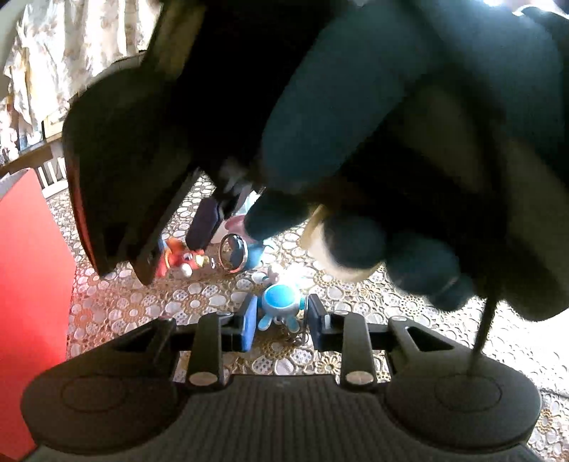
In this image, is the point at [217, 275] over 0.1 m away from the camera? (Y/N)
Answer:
Y
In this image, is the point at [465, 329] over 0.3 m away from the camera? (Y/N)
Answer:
N
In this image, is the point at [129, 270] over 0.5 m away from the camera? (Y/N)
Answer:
N
